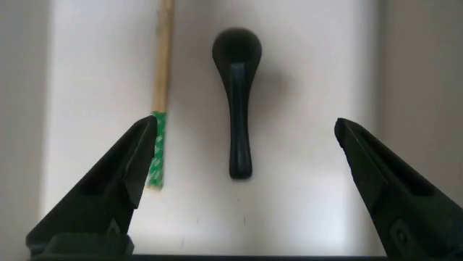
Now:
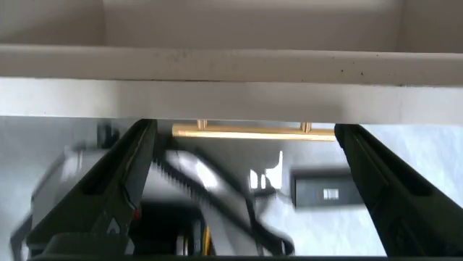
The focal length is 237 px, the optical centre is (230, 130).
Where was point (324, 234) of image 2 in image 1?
out of view
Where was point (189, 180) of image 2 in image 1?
out of view
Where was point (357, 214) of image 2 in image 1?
out of view
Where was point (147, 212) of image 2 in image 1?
out of view
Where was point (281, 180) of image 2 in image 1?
out of view
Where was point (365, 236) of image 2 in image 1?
out of view
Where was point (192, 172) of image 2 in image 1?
out of view
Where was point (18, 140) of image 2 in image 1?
out of view
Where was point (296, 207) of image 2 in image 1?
out of view
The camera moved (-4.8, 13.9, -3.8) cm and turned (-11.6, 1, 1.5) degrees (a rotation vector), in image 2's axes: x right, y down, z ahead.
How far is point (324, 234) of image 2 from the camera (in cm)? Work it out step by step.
Match in image 1: out of view, so can't triangulate
Depth by eye ≈ 75.8 cm
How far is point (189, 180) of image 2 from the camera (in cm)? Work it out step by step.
Match in image 1: out of view, so can't triangulate
Depth by eye ≈ 48.0 cm
